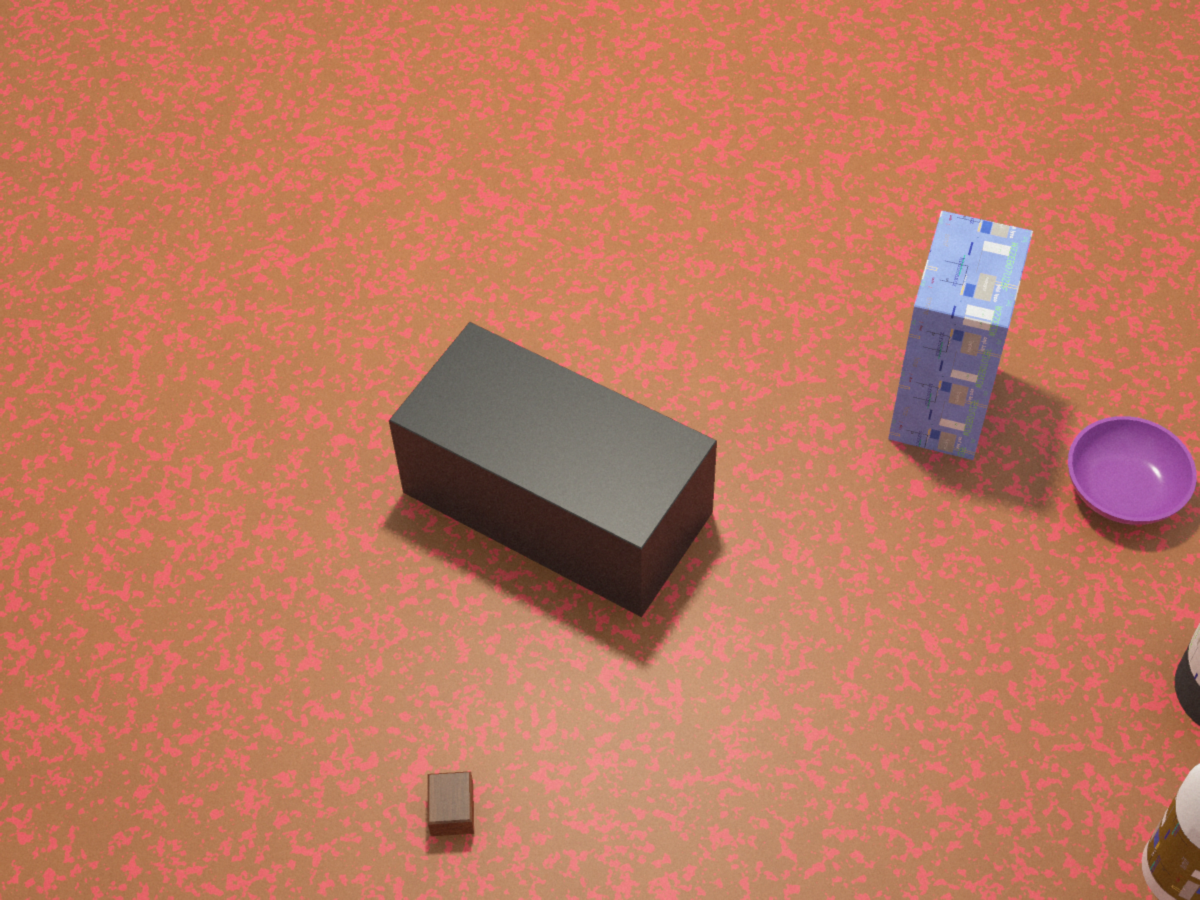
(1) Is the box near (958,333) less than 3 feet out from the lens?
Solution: no
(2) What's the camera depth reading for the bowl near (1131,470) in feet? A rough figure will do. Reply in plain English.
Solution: The bowl near (1131,470) lies at roughly 4 feet from the camera.
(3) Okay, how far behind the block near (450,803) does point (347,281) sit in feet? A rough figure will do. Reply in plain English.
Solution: Measured from the camera, point (347,281) sits behind the block near (450,803) by 1 foot.
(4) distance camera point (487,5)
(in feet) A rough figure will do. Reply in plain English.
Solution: The camera is separated from point (487,5) by 5 feet.
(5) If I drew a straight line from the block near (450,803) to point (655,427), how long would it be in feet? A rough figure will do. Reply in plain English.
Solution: The block near (450,803) and point (655,427) are 1 foot apart.
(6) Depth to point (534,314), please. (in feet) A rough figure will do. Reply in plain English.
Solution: From where the picture was taken, point (534,314) is about 5 feet away.
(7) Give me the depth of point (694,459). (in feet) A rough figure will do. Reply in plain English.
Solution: The distance between the lens and point (694,459) is 4 feet.
